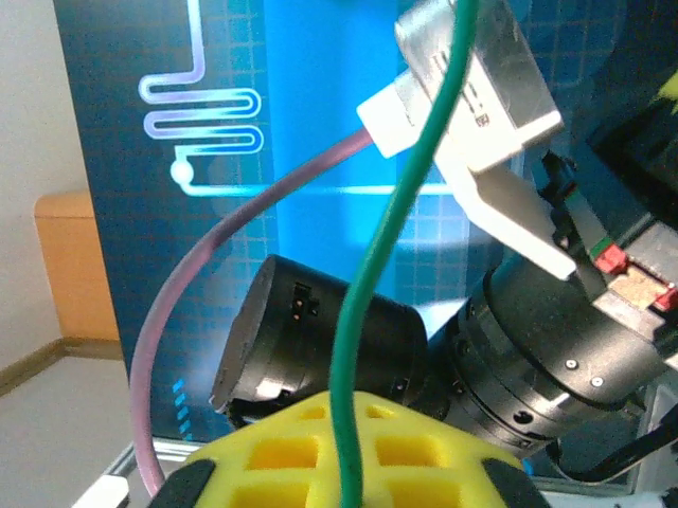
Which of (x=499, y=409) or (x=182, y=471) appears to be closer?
(x=182, y=471)

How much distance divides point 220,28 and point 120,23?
0.16 metres

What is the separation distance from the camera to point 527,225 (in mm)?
115

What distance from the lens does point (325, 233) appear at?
0.67 m

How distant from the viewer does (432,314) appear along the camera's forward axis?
67.7 cm

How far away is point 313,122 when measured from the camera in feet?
2.04

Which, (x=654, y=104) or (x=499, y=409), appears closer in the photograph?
(x=654, y=104)

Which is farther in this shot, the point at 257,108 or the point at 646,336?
the point at 257,108

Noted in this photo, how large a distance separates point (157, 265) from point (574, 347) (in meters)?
0.73

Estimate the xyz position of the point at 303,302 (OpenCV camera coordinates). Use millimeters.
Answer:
(-12, 15, 140)

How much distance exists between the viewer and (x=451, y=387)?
6.25 inches

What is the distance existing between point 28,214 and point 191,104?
162.6 centimetres

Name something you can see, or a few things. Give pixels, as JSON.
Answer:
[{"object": "green cable", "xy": [392, 212]}]

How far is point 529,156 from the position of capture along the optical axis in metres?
0.58

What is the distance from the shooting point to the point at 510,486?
5.6 cm

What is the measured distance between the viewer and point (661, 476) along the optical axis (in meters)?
0.62

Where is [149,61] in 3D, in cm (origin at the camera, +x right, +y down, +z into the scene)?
(-29.6, -30.5, 63.8)

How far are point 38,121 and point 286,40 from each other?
171.2 cm
